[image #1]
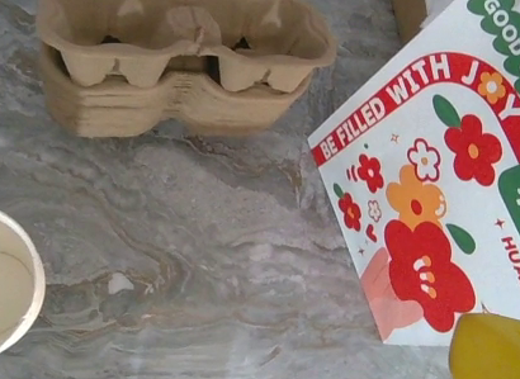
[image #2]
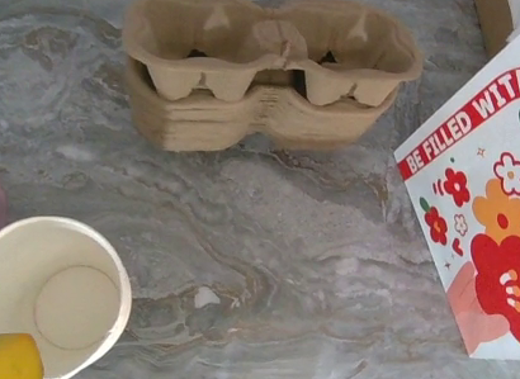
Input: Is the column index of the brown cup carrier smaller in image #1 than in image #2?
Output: Yes.
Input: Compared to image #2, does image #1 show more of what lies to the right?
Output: Yes.
